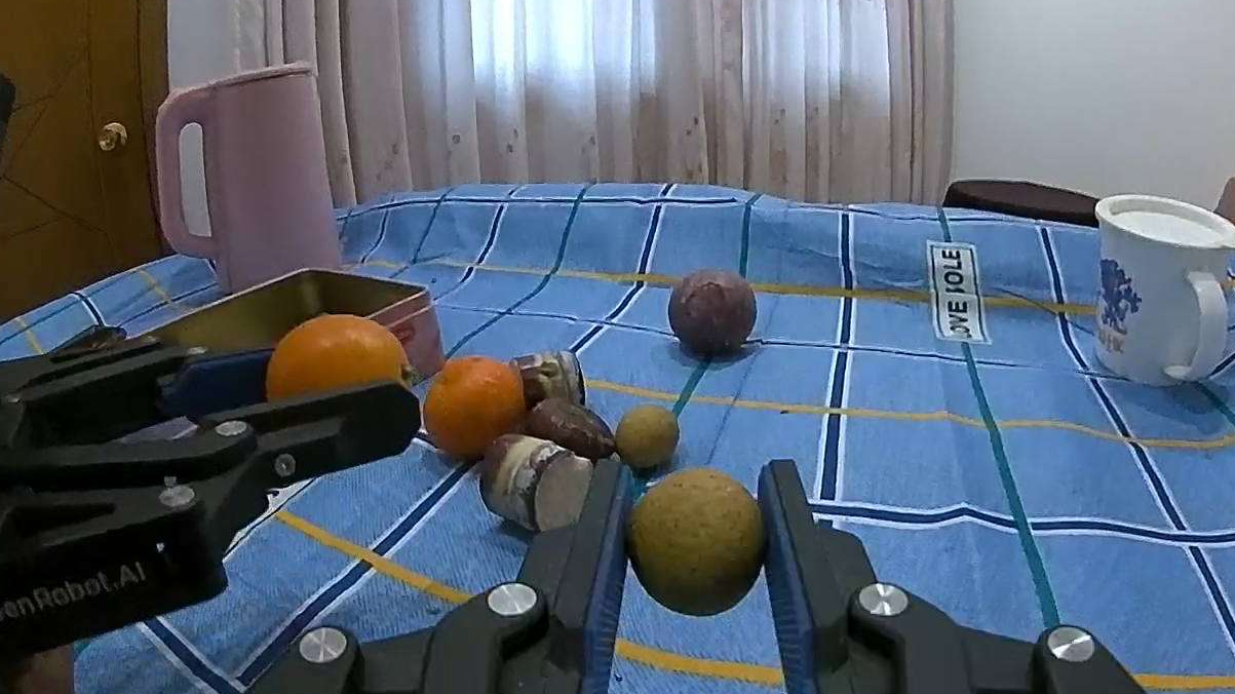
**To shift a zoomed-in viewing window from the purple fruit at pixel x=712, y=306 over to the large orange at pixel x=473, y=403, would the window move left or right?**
left

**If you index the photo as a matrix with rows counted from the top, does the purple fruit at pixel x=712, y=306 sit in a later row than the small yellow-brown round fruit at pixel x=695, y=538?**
no

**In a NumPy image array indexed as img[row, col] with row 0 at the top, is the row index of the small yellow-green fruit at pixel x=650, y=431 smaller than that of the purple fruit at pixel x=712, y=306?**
no

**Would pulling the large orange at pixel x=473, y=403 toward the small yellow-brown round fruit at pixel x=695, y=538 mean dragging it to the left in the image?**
no

